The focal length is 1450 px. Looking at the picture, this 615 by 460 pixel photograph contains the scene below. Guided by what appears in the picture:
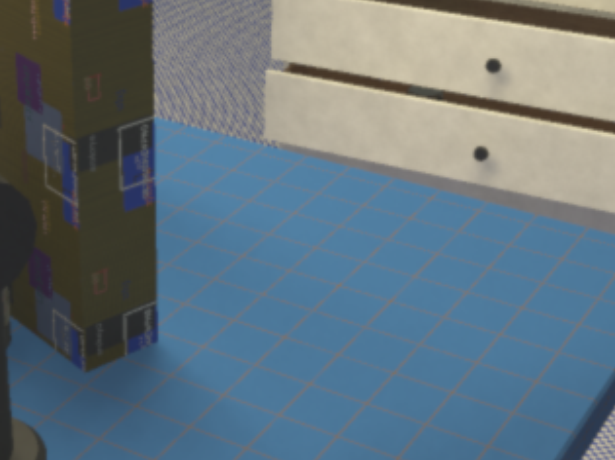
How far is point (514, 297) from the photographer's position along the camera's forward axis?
0.877 metres

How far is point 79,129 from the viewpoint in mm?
718

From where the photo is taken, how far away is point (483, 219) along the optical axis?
0.961 meters

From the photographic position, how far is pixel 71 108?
0.712m
